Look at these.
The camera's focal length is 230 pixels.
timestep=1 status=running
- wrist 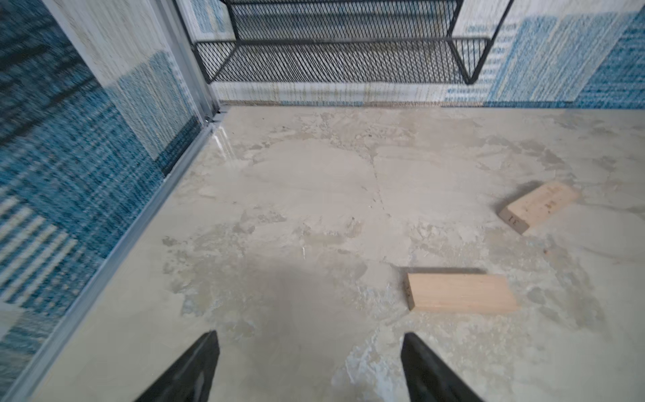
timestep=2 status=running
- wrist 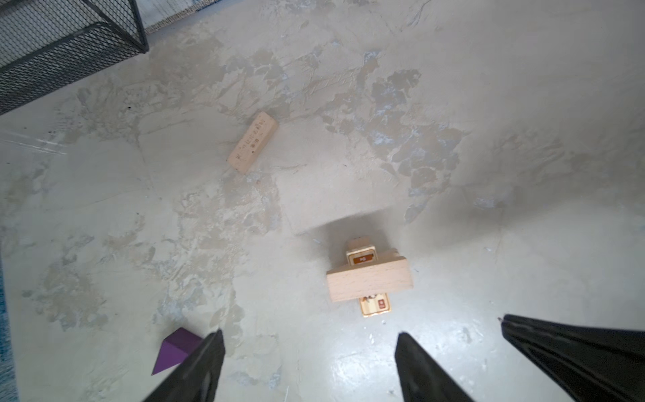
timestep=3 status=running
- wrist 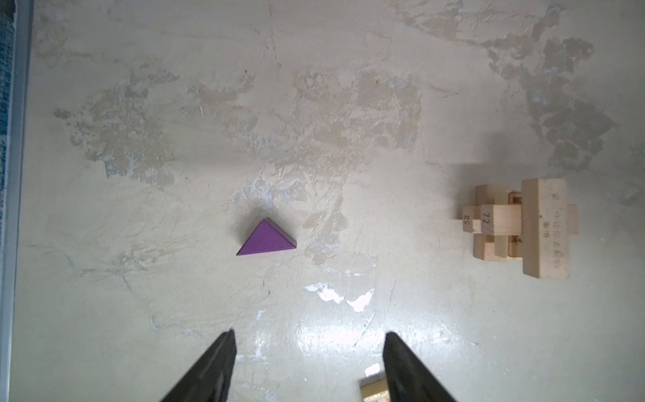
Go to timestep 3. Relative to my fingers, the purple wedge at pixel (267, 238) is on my left.
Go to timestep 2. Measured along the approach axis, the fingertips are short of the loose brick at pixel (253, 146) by 8.4 inches.
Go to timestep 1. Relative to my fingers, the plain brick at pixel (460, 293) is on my right.
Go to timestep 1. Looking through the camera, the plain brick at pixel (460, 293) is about 6.9 inches away.
